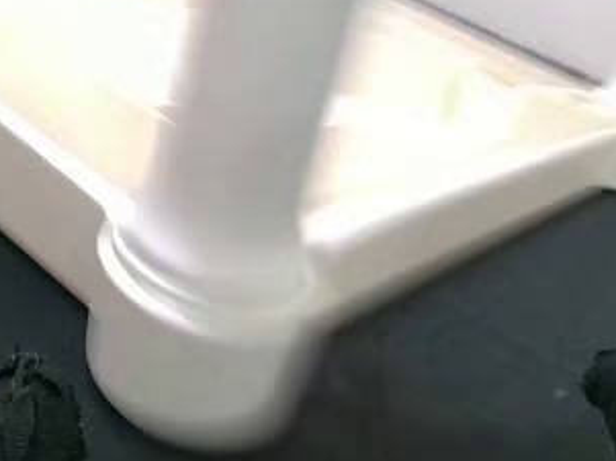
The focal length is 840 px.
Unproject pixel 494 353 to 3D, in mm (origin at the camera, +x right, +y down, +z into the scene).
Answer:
(53, 35, 237)

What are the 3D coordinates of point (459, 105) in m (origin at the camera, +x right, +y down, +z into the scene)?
(0.069, -0.056, 0.387)

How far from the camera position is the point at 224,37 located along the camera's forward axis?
149 millimetres

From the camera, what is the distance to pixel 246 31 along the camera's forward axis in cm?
14.7

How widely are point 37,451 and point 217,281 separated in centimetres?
8.7

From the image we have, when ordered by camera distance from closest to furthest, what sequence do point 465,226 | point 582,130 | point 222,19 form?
point 222,19 < point 465,226 < point 582,130

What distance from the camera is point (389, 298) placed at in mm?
248

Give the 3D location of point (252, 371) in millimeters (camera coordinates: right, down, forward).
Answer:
(-12, 30, 177)

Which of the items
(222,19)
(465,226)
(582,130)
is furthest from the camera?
(582,130)

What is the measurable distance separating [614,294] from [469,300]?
0.07m

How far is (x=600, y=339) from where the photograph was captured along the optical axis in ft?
0.86

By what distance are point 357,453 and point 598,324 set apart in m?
0.12

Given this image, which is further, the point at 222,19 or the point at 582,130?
the point at 582,130

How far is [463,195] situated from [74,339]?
0.14 m

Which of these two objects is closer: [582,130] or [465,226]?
[465,226]

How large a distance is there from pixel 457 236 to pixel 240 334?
12.5 cm

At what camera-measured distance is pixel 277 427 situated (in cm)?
18.3

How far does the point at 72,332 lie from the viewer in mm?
194

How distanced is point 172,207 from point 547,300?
6.07 inches

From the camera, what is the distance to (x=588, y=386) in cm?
10.7

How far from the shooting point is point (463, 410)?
0.21 metres

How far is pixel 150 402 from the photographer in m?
0.18
